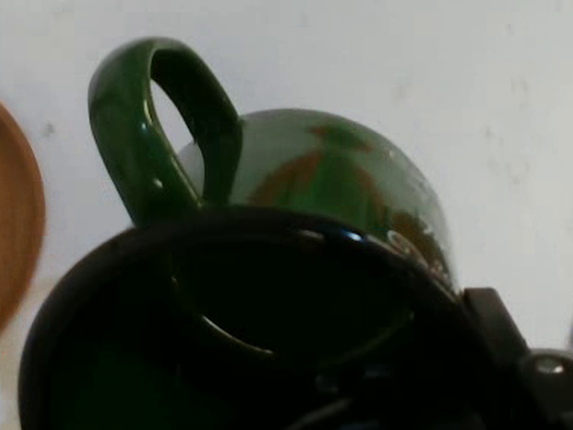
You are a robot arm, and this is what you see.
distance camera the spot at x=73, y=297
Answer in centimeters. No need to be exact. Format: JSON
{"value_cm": 15}
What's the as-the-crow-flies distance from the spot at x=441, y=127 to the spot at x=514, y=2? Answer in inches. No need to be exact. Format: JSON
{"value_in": 3}
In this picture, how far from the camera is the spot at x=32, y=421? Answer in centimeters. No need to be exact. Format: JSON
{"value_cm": 16}
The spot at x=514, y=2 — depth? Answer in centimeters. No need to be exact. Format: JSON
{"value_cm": 45}
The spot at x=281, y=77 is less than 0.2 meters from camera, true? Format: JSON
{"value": false}
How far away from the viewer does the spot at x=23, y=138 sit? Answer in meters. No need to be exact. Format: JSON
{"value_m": 0.37}
